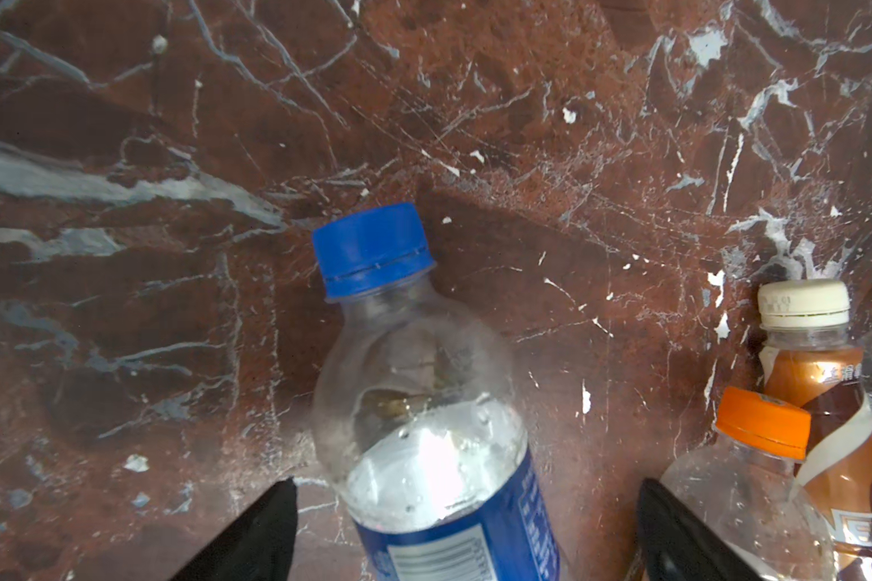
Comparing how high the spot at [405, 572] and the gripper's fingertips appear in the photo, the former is lower.
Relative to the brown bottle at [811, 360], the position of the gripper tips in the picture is lower.
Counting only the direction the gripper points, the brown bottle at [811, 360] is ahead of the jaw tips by 7.5 centimeters.
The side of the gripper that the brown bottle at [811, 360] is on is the right.
